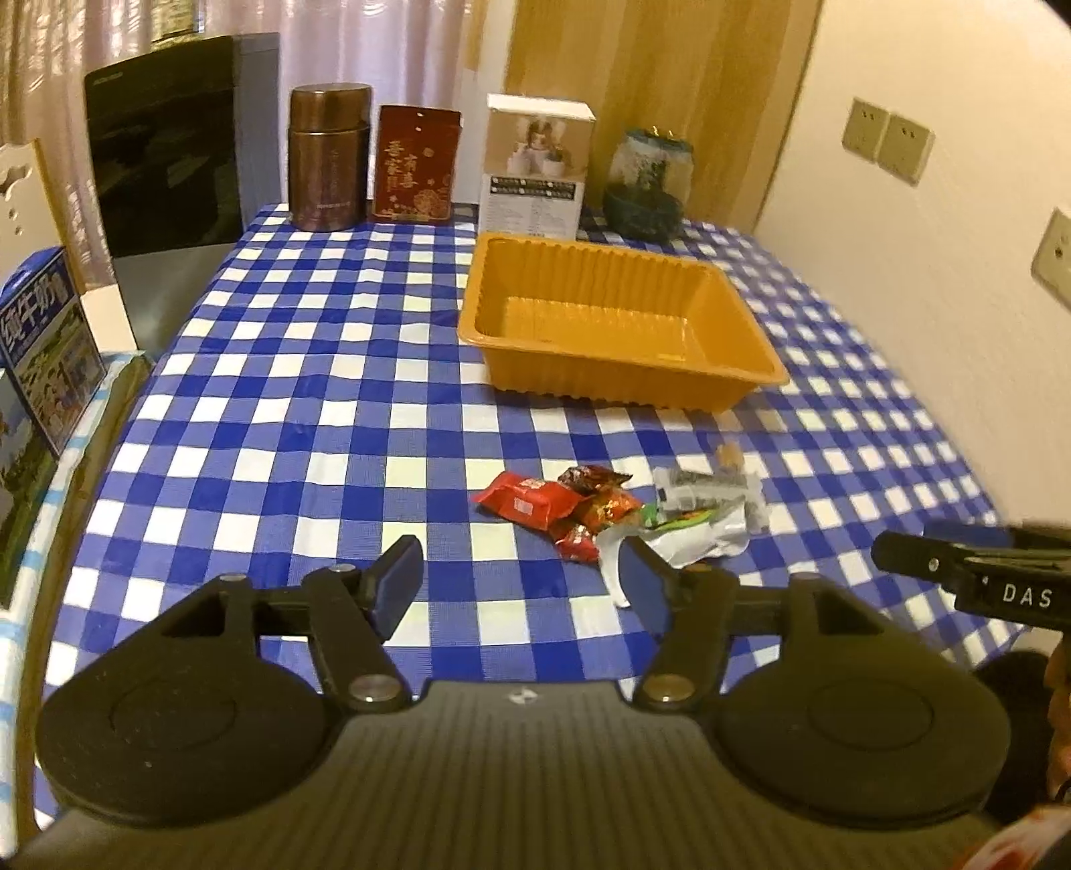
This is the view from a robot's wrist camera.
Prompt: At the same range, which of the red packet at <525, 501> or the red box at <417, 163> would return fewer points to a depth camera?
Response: the red packet

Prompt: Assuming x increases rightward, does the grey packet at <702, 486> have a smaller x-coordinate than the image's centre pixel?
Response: no

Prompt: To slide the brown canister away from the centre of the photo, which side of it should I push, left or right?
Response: right

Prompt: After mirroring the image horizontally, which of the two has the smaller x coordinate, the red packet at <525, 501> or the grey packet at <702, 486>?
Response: the grey packet

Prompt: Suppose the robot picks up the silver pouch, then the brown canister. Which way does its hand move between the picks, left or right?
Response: left

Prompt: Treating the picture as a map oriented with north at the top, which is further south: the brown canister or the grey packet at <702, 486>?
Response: the grey packet

